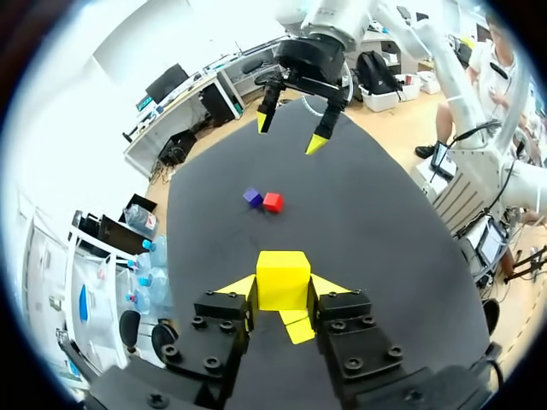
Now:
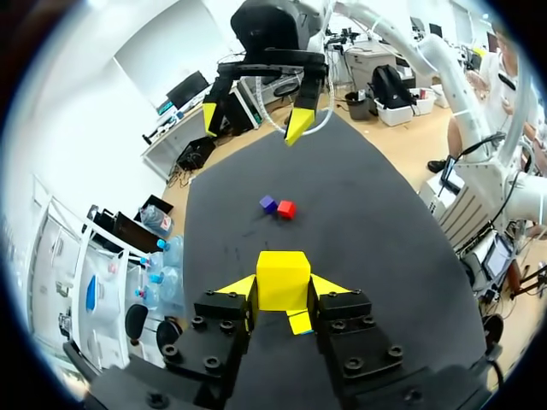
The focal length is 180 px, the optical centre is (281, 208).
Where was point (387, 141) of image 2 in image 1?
[373, 127]
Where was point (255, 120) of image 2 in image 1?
[236, 109]
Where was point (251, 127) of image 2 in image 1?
[232, 118]
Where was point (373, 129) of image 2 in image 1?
[358, 115]
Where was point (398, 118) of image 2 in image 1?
[384, 104]
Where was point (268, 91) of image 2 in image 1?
[249, 80]
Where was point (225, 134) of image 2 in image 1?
[206, 126]
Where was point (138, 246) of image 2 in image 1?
[124, 248]
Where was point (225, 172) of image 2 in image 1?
[205, 164]
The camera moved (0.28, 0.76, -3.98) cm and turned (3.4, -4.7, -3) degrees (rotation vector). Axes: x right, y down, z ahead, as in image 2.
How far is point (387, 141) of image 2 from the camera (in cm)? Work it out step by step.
In image 1: (373, 127)
Lens distortion: too large to triangulate
Depth by eye: about 140.8 cm
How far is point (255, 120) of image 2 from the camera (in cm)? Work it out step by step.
In image 1: (236, 109)
Lens distortion: too large to triangulate
Depth by eye: about 226.4 cm
